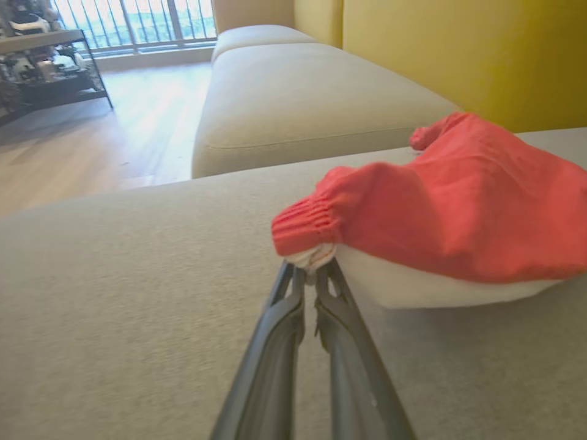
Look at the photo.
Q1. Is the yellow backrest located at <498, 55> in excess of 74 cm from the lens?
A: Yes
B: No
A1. B

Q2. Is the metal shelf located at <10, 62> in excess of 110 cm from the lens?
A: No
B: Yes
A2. B

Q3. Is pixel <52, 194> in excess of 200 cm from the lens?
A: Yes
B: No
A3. B

